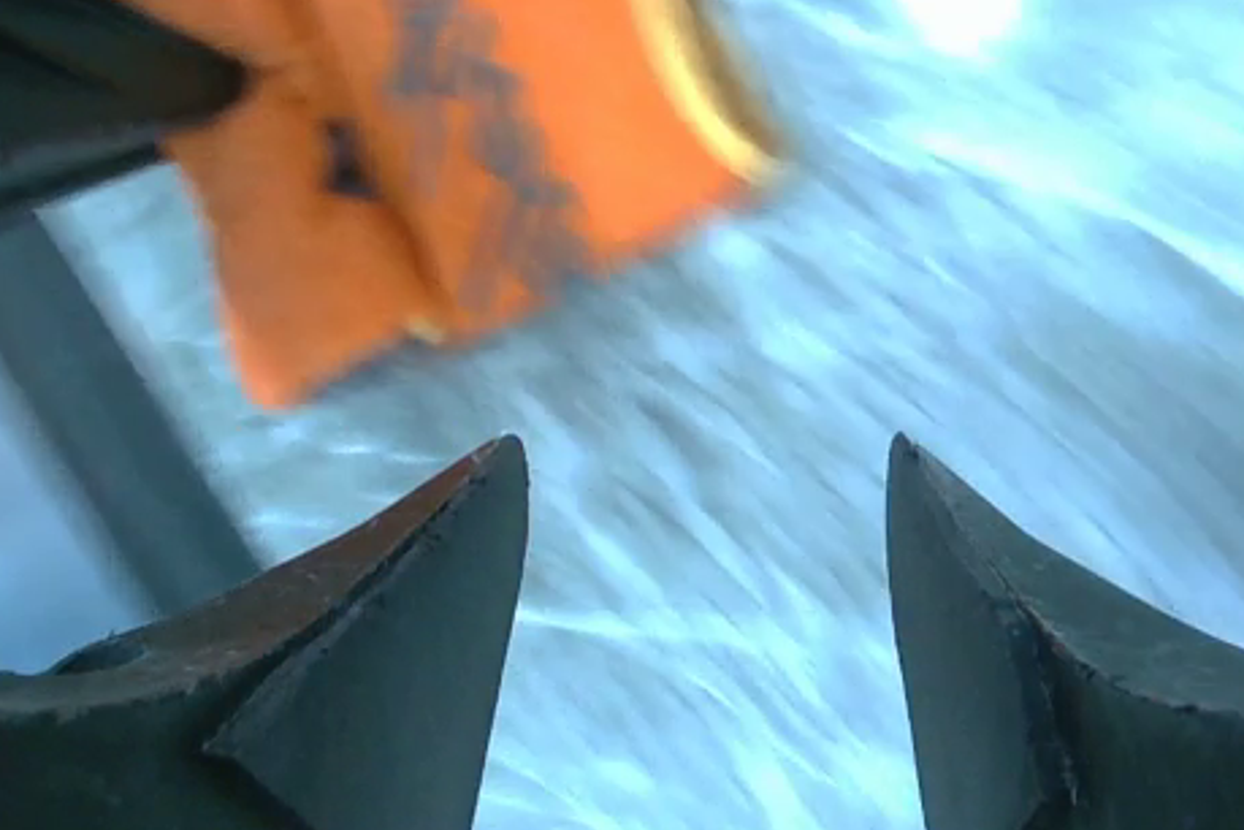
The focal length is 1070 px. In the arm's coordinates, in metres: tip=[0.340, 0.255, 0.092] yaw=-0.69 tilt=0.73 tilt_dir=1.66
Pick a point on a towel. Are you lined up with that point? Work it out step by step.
Towel: pixel (448, 44)
Going straight down, the gripper lands at: (923, 305)
Offset right in the image ≈ -0.114 m
Offset up in the image ≈ 0.044 m
Image right, in the arm's axes = (cos(yaw), sin(yaw)) = (cos(-0.69), sin(-0.69)) = (0.771, -0.637)
Image up, in the arm's axes = (-sin(yaw), cos(yaw)) = (0.637, 0.771)
Move = offset right * image right + offset up * image up = -0.114 * (0.771, -0.637) + 0.044 * (0.637, 0.771) = (-0.060, 0.107) m
New position = tip + move = (0.340, 0.255) + (-0.060, 0.107) = (0.280, 0.362) m
Distance to move = sqrt((-0.060)^2 + 0.107^2) = 0.123 m
Lined up (within 0.02 m)? 0.123 >= 0.02, so no
